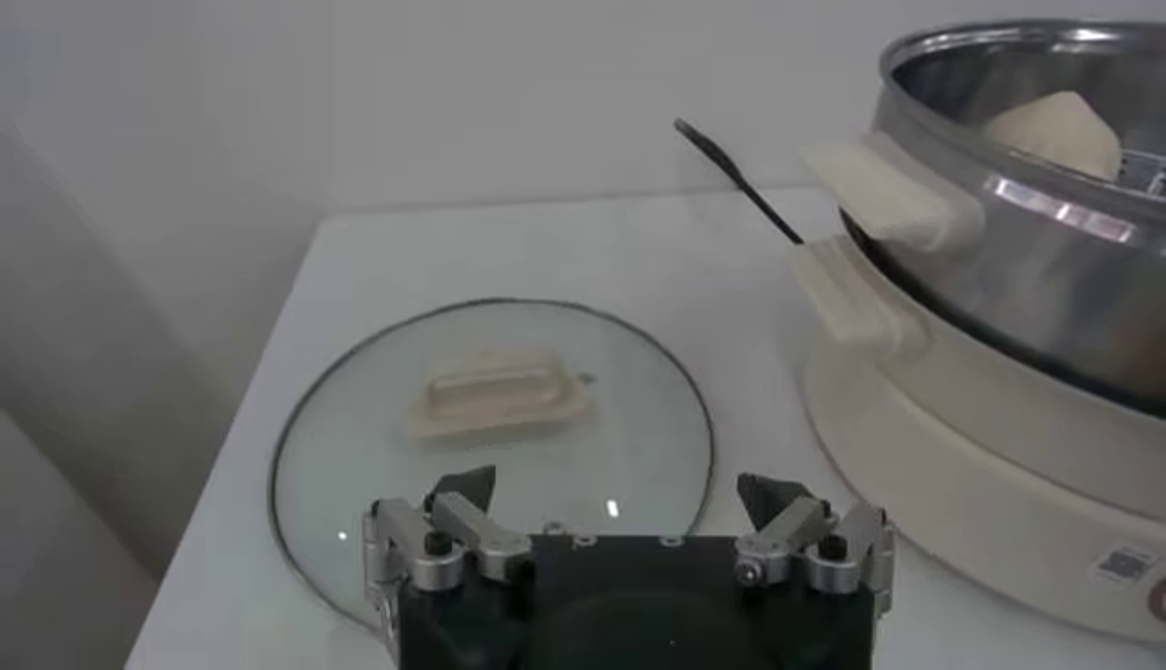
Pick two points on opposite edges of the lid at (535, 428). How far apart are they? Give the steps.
Real size ~ 27.7 cm
Edges: (269, 507), (692, 382)
Apparent size = sqrt((692 - 269)**2 + (507 - 382)**2) = 441 px
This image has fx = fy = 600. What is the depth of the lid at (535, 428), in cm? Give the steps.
Distance from the camera = focal length * real size / apparent size = 600 * 27.7 / 441 = 37.7 cm
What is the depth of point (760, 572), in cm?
14.7
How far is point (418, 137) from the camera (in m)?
0.572
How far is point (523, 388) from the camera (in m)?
0.361
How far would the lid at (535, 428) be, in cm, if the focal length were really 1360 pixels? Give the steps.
Distance from the camera = focal length * real size / apparent size = 1360 * 27.7 / 441 = 85.4 cm
